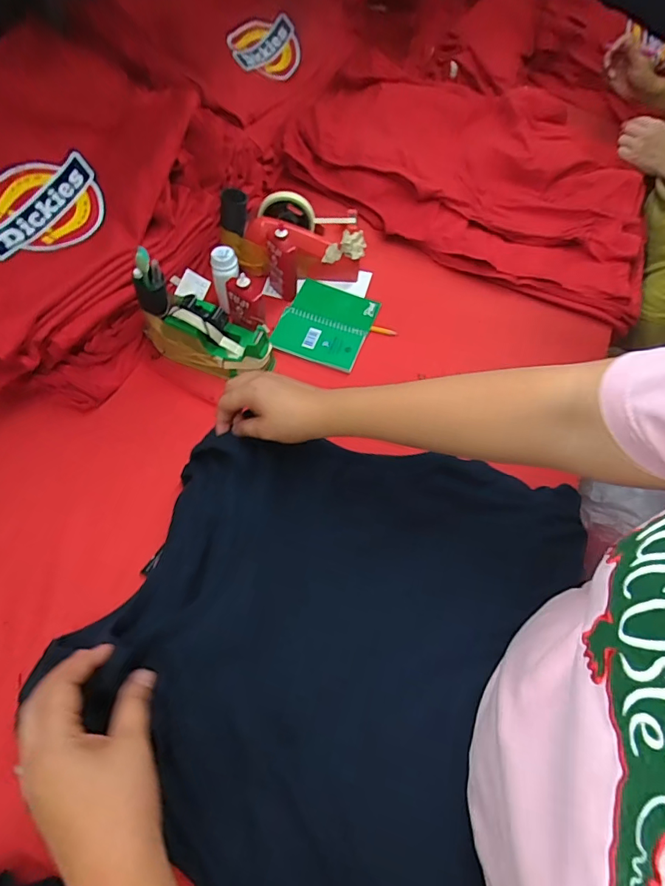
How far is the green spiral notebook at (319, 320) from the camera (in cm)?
72.1
